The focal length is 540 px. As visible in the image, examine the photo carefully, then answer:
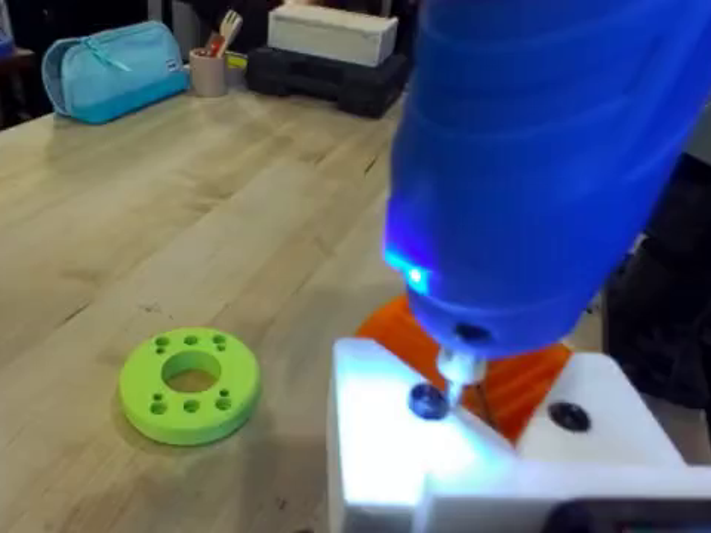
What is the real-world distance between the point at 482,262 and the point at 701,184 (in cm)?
36.9

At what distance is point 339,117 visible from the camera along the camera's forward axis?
825 mm

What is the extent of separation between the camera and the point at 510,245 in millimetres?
89

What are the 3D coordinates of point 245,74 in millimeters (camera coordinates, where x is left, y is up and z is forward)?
(183, 316, 880)

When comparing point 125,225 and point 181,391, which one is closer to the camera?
point 181,391

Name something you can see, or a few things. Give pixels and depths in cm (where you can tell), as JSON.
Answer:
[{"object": "blue pencil case", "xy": [114, 67], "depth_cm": 68.4}, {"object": "screw", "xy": [428, 400]}]

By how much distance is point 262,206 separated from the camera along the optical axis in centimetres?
57.4

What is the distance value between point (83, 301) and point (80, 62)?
15.80 inches

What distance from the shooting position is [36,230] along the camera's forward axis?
48.1cm

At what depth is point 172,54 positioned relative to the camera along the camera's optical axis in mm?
784

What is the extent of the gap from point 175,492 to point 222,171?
1.364 feet

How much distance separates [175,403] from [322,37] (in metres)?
0.701

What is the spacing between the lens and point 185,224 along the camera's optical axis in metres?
0.523

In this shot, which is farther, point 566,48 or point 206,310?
point 206,310

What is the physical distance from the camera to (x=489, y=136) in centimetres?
7.9

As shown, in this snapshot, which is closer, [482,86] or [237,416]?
[482,86]

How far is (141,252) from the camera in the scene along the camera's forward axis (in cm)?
47.6

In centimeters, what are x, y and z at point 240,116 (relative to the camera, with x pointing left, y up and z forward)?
(16.9, 22.0, 78.0)
